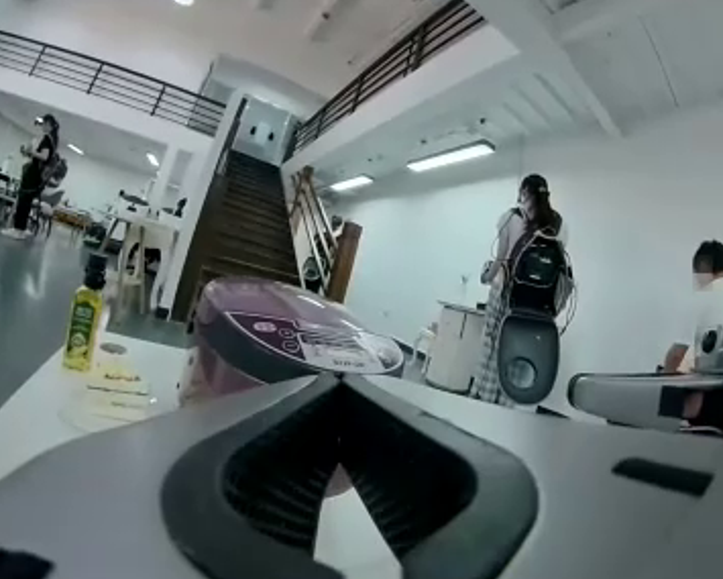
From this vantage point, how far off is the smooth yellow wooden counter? no smooth yellow wooden counter in this image
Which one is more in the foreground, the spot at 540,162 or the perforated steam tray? perforated steam tray not visible
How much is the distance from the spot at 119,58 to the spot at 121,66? 0.7ft
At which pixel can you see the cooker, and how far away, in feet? 294,333, 1.0ft
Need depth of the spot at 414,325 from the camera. 12.8ft
